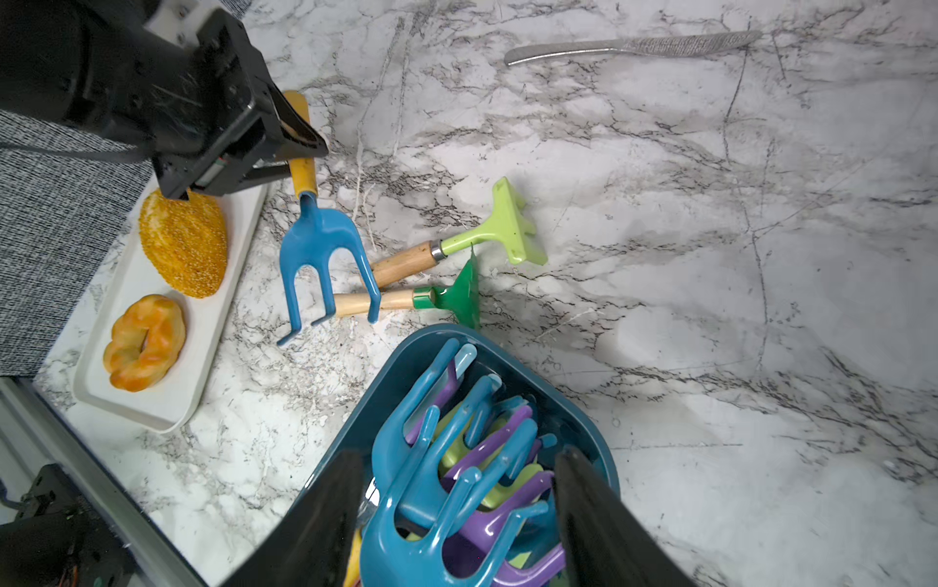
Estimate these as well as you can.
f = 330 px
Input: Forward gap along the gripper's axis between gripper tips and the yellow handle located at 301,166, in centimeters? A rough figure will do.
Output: 18 centimeters
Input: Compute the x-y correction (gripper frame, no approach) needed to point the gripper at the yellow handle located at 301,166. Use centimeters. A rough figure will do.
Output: Left 11 centimeters, then up 5 centimeters
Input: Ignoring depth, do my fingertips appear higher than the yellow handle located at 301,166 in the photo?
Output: No
